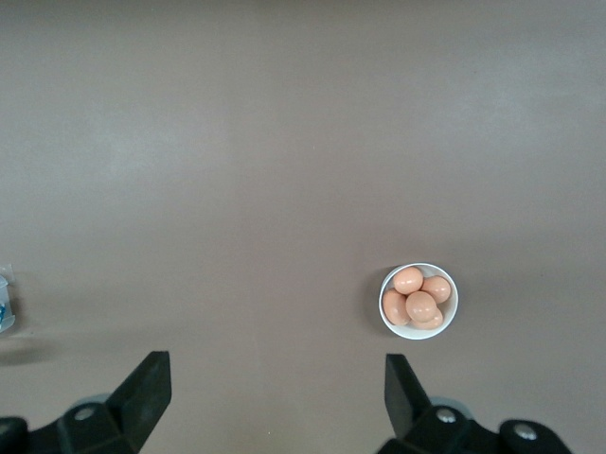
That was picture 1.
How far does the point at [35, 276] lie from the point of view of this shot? 0.583 meters.
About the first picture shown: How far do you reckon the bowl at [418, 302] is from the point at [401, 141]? 0.240 meters.
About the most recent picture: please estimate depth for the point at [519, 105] 0.548 meters.
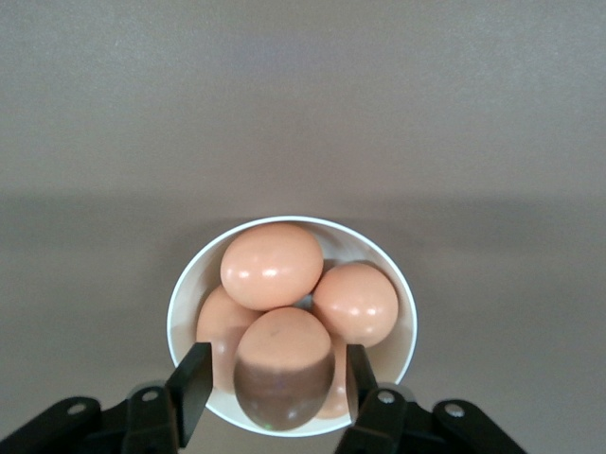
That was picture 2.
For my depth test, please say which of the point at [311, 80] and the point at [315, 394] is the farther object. The point at [311, 80].
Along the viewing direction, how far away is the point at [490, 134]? 0.194 meters.
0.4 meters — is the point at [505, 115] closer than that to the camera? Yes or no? Yes.
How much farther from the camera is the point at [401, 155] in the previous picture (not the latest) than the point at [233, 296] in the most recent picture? 0.391 meters.
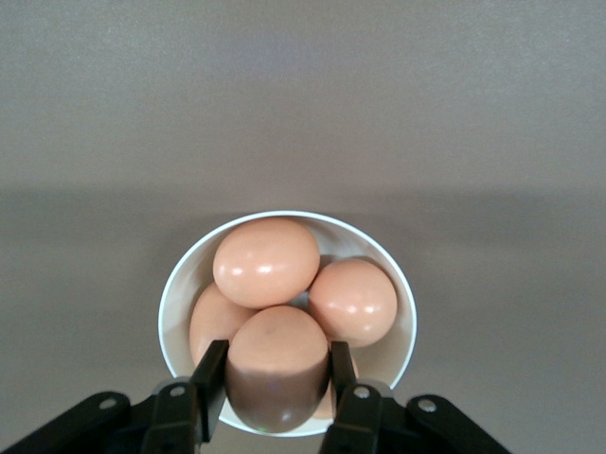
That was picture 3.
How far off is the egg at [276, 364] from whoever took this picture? 0.133 meters.
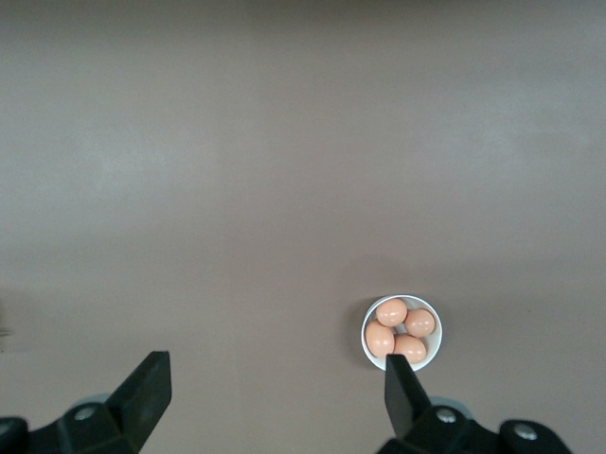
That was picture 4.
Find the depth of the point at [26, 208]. 0.554 meters.
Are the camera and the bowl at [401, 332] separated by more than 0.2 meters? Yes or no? Yes.
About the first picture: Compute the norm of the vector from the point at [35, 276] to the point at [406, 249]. 0.595 meters.
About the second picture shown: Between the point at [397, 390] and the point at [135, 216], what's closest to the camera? The point at [397, 390].
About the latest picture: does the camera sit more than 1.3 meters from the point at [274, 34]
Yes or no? No.
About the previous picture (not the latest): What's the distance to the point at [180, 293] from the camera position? 0.174 meters.
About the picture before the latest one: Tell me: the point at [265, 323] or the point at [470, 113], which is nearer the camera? The point at [265, 323].
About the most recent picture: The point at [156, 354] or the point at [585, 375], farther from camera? The point at [585, 375].
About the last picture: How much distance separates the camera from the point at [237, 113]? 0.545 meters.
